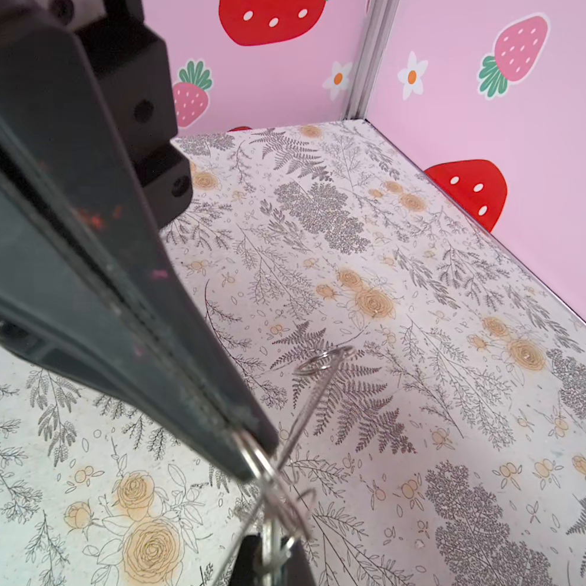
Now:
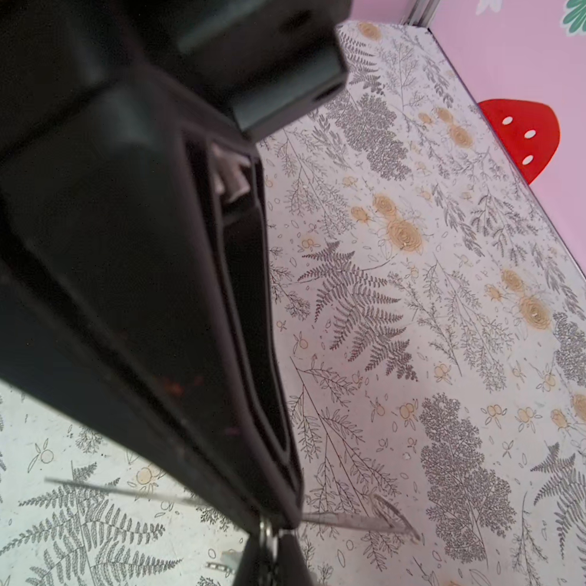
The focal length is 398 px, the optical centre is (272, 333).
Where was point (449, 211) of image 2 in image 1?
[415, 271]
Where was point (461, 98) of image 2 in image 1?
[406, 169]
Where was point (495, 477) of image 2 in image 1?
[527, 550]
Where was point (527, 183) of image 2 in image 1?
[487, 231]
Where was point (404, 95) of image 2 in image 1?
[351, 177]
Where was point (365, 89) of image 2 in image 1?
[314, 179]
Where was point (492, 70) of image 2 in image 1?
[431, 141]
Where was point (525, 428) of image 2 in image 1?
[548, 484]
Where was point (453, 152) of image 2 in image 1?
[408, 217]
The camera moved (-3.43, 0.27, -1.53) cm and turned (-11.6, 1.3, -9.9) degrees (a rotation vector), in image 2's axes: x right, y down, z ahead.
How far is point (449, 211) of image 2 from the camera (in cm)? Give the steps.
In image 1: (415, 271)
Lens distortion: small, but non-square pixels can throw off triangulation
Depth by eye ≈ 49.0 cm
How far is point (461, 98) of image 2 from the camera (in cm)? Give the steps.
In image 1: (406, 169)
Lens distortion: small, but non-square pixels can throw off triangulation
Depth by eye ≈ 60.3 cm
